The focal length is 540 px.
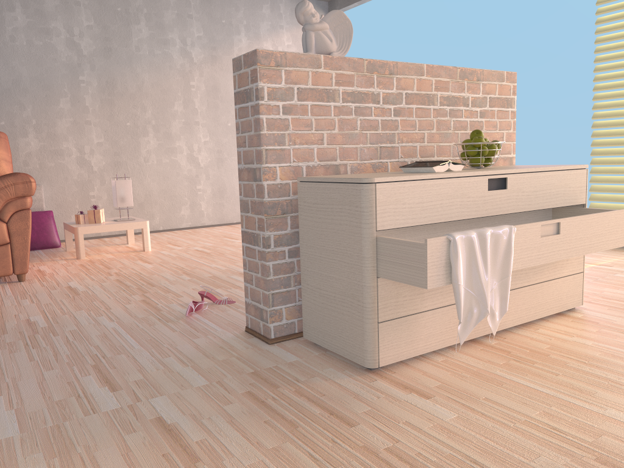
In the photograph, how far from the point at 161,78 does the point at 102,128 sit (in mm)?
765

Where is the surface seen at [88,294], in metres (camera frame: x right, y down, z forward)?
(-1.19, 0.32, 2.88)

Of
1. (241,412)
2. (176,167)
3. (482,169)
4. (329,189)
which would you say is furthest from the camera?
(176,167)

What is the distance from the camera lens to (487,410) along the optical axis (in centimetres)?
143

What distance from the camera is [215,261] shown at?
3731 mm

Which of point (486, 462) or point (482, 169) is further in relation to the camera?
point (482, 169)

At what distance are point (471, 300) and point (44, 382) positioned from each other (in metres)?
1.35

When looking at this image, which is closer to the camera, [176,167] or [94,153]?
[94,153]

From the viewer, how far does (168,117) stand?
5374 millimetres

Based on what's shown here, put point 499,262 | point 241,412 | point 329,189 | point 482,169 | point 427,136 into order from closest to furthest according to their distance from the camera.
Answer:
point 241,412
point 499,262
point 329,189
point 482,169
point 427,136

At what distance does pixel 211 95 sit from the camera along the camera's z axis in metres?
5.60

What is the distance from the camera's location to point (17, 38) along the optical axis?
15.1 ft

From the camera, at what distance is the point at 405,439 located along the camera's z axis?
1.30 m

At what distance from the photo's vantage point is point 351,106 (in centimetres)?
210

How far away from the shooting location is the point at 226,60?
5.65m

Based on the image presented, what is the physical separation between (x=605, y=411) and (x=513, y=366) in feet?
1.12

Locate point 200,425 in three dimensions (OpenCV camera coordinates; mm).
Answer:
(-288, 497, 1401)

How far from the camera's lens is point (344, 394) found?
5.10ft

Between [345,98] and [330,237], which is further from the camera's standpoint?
[345,98]

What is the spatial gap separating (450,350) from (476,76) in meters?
1.29

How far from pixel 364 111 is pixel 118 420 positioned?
4.61 feet

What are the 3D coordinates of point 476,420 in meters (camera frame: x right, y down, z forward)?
(0.42, 0.47, 1.38)

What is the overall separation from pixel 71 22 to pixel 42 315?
133 inches
